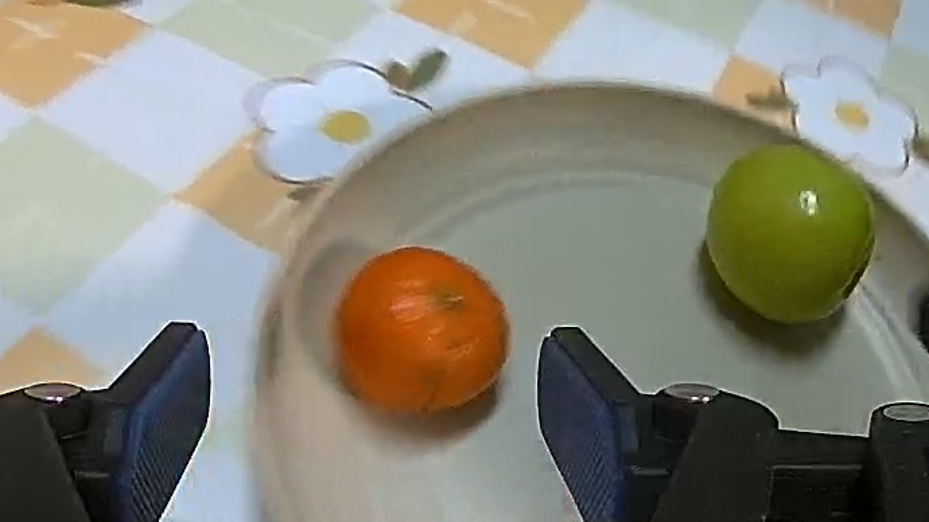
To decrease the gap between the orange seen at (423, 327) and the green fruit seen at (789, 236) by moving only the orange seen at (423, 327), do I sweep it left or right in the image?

right

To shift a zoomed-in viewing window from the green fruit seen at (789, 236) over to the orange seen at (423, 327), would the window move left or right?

left

